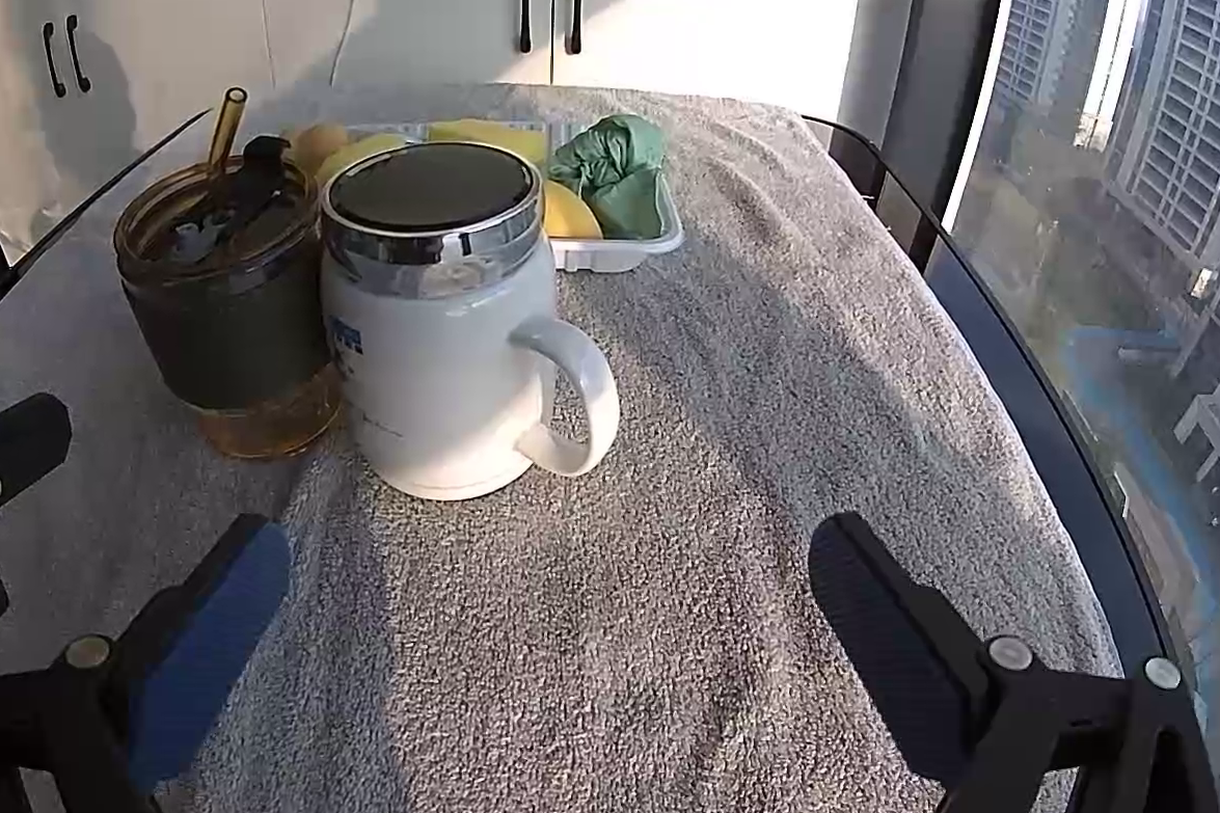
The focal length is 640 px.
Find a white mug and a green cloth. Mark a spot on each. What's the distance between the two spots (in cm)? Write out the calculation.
White mug: pixel (449, 340), depth ≈ 20.0 cm
Green cloth: pixel (610, 161), depth ≈ 39.9 cm
Difference across the image ≈ 13.5 cm
Depth difference = 39.9 − 20.0 = 19.9 cm
Straight-line distance = √(difference across the image² + depth difference²) = √(13.5² + 19.9²) = 24.0 cm
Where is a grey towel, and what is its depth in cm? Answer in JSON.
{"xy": [552, 720], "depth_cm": 17.9}
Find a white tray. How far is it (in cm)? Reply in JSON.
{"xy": [575, 255], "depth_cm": 36.0}
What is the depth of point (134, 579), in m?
0.205
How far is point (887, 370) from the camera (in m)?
0.313
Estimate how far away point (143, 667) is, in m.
0.062
